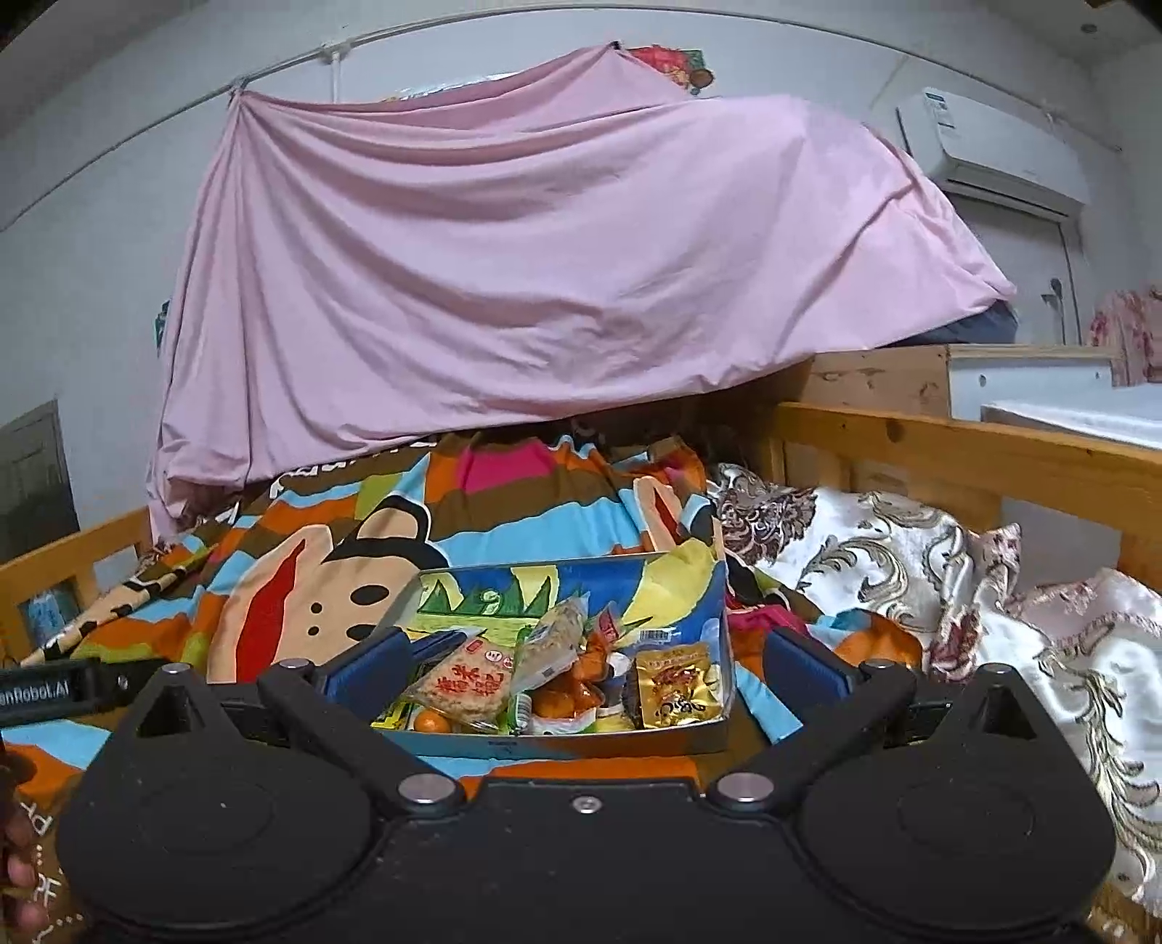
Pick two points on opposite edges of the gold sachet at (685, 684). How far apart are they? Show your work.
Physical size ≈ 6.2 cm
Endpoints: (638, 691), (716, 680)
Apparent size = √((716 − 638)² + (691 − 680)²) = 79 px
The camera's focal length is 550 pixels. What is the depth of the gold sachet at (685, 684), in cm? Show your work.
Distance from the camera = focal length × physical size ÷ apparent size = 550 × 6.2 ÷ 79 = 43.2 cm
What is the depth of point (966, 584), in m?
0.306
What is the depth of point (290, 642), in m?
0.534
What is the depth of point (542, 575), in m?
0.606
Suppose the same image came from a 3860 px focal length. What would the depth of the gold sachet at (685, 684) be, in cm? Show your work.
Distance from the camera = focal length × physical size ÷ apparent size = 3860 × 6.2 ÷ 79 = 302.9 cm
